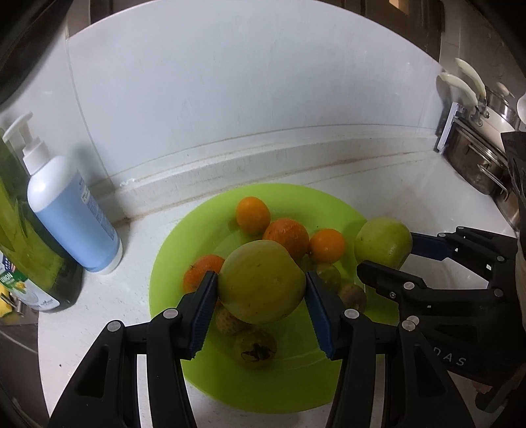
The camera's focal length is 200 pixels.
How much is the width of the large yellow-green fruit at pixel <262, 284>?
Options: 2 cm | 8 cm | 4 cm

4 cm

